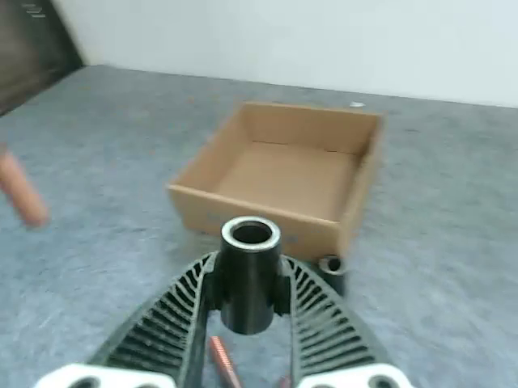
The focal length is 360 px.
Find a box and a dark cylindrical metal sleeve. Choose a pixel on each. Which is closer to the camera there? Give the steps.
Box: at (295, 166), depth ≈ 38.5 cm
Dark cylindrical metal sleeve: at (247, 262), depth ≈ 10.8 cm
Comparison: 10.8 < 38.5
Closer: dark cylindrical metal sleeve
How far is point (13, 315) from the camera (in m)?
0.30
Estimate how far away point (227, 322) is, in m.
0.12
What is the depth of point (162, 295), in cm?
9.9
